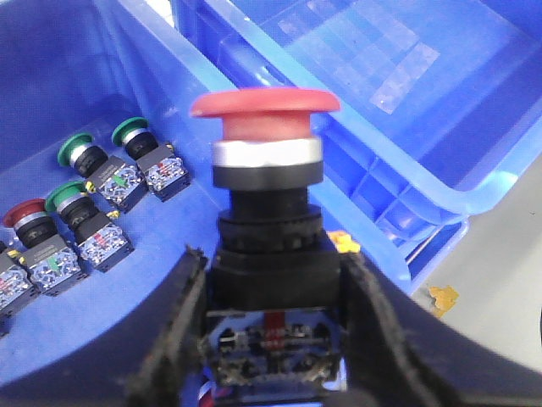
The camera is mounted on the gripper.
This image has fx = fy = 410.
proximity winner pixel (x=132, y=292) vs pixel (x=329, y=199) - pixel (x=329, y=199)
direct distance pixel (x=7, y=193)–pixel (x=478, y=344) - 41.7 centimetres
nearer the camera, pixel (x=205, y=13) or pixel (x=7, y=193) - pixel (x=205, y=13)
greater camera distance (pixel (x=478, y=344), pixel (x=190, y=169)) - pixel (x=190, y=169)
Euclidean distance pixel (x=190, y=169) to pixel (x=205, y=13) - 14.1 centimetres
range to pixel (x=3, y=131) - 35.6 centimetres
range pixel (x=329, y=199) to pixel (x=132, y=292) - 21.0 centimetres
